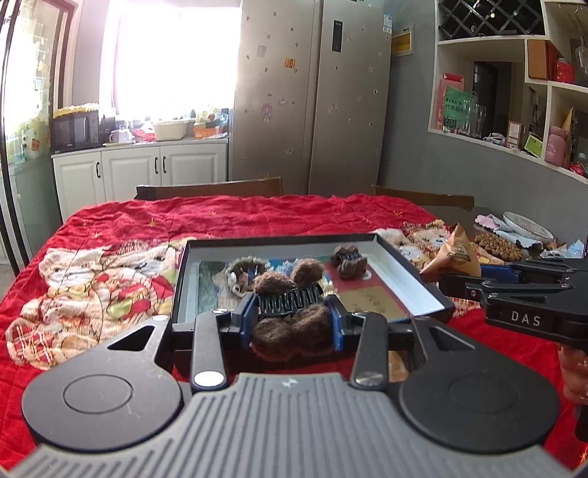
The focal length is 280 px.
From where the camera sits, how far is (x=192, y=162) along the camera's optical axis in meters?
1.68

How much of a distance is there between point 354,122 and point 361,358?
5.320 ft

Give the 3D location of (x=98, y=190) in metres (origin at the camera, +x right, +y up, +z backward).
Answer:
(-1.368, 0.334, -1.555)

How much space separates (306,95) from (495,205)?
3.612 feet

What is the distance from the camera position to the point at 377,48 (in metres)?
1.31

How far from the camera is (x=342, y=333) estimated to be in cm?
10.0

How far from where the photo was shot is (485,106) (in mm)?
1046

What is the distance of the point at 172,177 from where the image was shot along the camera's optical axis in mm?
1680

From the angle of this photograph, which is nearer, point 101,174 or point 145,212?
point 145,212

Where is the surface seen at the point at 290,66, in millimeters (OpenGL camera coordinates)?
(-19, 916, -1260)

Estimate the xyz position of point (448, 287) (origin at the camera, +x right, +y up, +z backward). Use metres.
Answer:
(0.127, -0.040, -0.198)

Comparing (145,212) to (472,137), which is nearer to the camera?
(145,212)

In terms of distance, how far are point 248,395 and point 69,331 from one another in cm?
32.3

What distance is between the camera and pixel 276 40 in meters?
1.17

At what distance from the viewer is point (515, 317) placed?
0.12 meters

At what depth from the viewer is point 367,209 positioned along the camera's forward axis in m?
0.69

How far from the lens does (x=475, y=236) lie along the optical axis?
2.030ft

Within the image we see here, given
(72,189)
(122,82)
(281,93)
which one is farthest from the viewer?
(122,82)

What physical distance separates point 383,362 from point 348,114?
1.61 m

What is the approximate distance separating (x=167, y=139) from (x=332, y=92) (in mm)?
1132

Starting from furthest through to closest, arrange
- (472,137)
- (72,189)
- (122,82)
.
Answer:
1. (122,82)
2. (72,189)
3. (472,137)

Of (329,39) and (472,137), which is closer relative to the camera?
(472,137)

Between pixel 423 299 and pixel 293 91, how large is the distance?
1.33 meters
